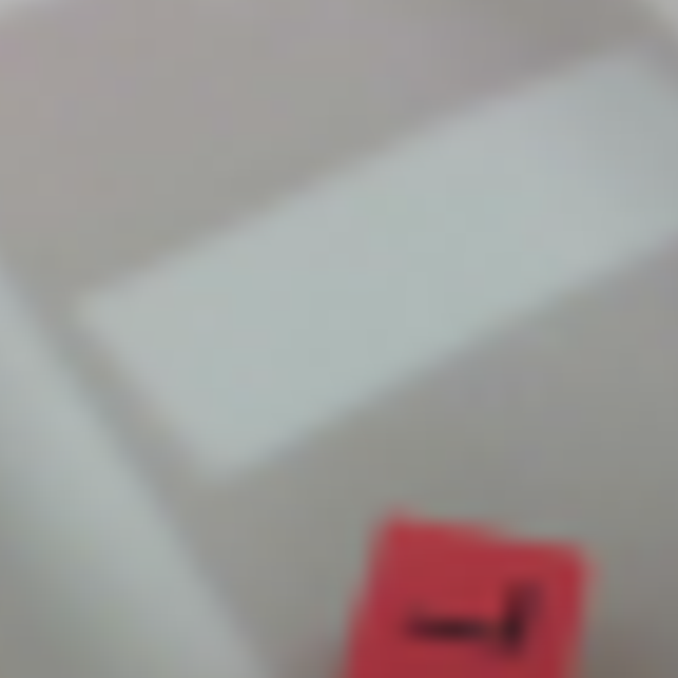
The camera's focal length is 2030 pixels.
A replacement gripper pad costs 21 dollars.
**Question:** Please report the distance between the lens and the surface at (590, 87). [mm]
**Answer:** 441 mm.

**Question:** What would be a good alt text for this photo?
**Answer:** A blurry view of a red object with a black mark near a pale diagonal strip on a grey surface.

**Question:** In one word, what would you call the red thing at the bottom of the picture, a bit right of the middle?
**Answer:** Block

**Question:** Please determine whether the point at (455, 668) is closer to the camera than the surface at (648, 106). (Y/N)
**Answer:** Y.

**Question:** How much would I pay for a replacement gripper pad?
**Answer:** 21 dollars

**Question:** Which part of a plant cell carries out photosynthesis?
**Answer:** The chloroplast

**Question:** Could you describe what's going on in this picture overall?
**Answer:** This is a blurry close-up of a greyish surface with a pale, whitish strip running diagonally across it. Another pale band runs along the left side, and a red object with a dark mark on it pokes in from the bottom edge.

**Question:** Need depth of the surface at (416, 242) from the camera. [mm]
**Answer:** 413 mm.

